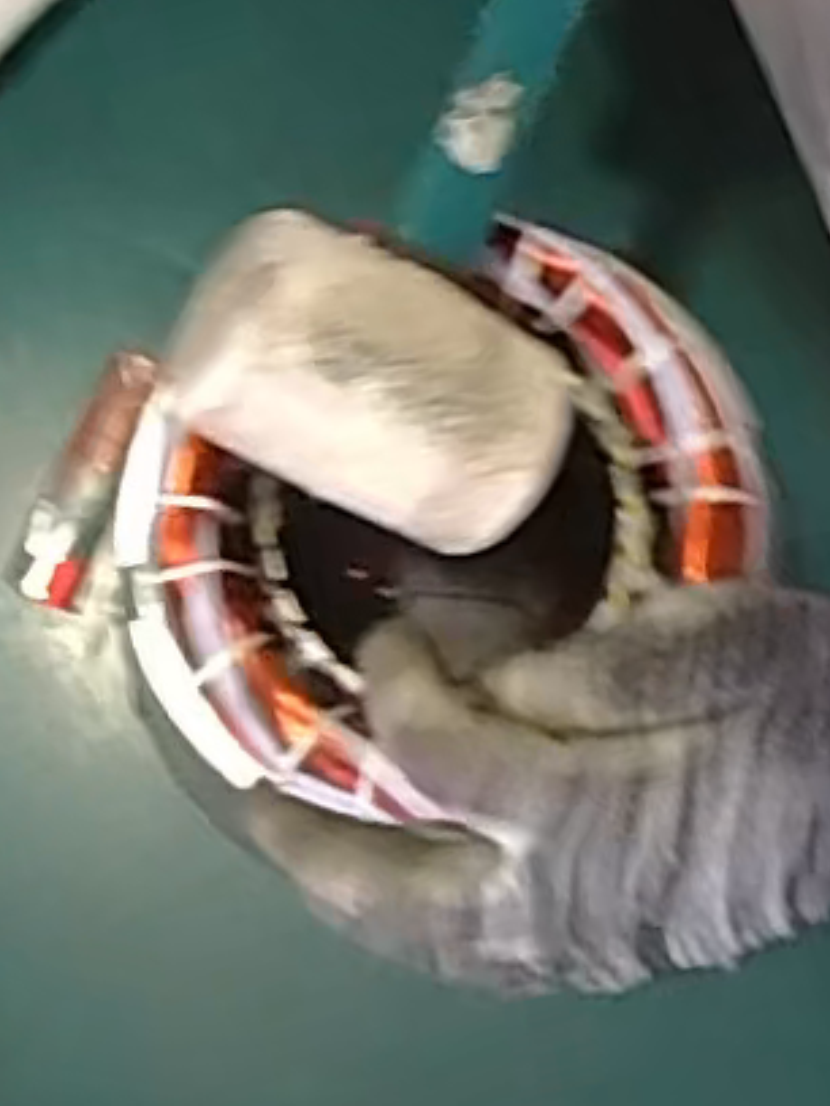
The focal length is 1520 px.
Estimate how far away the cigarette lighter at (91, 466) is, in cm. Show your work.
Edges: (126, 351), (39, 606)
Actual size ≈ 8.8 cm
Apparent size = √((126 - 39)² + (606 - 351)²) = 269 px
Depth = focal length × actual size / apparent size = 1520 × 8.8 / 269 = 49.7 cm
